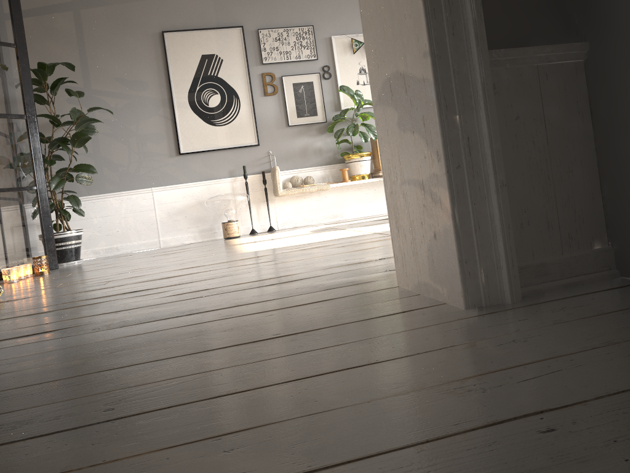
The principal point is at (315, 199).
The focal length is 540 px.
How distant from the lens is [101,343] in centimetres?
144

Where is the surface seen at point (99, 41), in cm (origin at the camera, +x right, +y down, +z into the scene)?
(-209, -153, 529)

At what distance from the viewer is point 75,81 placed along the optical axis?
524 cm

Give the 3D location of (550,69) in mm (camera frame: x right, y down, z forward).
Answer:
(591, -324, 1364)

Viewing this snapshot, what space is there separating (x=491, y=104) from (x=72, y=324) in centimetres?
145

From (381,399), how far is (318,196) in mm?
4949

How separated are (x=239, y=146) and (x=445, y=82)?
14.5ft

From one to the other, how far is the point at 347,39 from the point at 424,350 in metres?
5.22

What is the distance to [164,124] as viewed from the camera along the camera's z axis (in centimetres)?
541

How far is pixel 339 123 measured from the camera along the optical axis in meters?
5.81

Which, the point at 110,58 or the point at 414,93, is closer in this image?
the point at 414,93

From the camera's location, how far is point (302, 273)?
223 cm

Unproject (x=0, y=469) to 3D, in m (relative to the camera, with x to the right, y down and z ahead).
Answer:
(-0.43, 0.37, 0.74)

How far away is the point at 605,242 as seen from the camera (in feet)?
4.55

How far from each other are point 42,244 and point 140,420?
382 cm

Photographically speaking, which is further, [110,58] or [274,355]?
[110,58]

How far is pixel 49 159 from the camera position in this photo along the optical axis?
4894 mm

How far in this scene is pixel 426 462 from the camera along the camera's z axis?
0.61m

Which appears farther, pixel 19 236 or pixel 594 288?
pixel 19 236

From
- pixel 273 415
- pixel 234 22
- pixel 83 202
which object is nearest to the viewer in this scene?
pixel 273 415

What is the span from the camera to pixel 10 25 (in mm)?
4188

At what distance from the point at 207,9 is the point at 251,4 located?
18.3 inches

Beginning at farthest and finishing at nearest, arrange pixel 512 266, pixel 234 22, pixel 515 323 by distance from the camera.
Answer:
pixel 234 22 → pixel 512 266 → pixel 515 323
